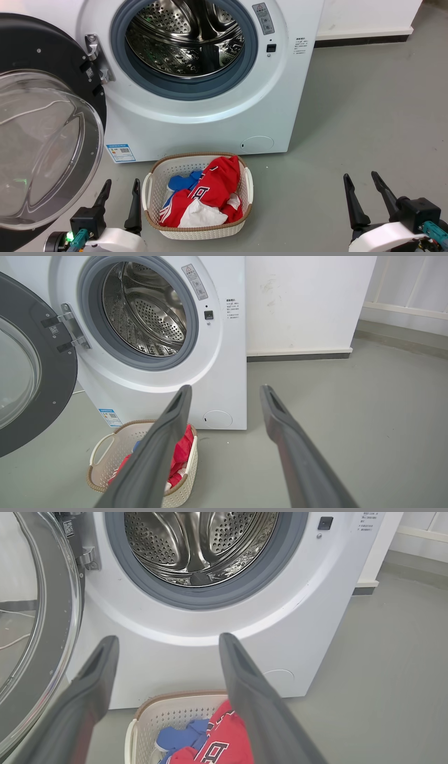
<question>In three-dimensional space, how far apart are the white washing machine at pixel (316, 616) and the white laundry basket at pixel (142, 735)?</question>
<answer>434 mm</answer>
<question>How far from the camera would you say the white laundry basket at pixel (142, 735) is?</question>
<answer>488 mm</answer>
<question>Is the white washing machine at pixel (316, 616) farther from the camera than the point at (41, 572), or is it the other way around?</question>
<answer>the white washing machine at pixel (316, 616)</answer>
<question>i need the depth for the point at (301, 633)</question>
<answer>591 mm</answer>
<question>Camera distance of the point at (309, 563)?</question>
<answer>507 mm</answer>
